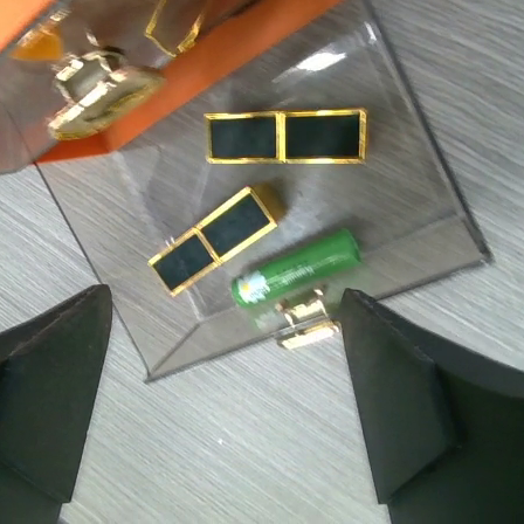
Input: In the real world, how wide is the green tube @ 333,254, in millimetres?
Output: 17
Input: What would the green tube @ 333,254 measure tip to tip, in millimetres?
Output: 69
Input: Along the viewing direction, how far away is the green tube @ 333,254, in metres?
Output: 0.220
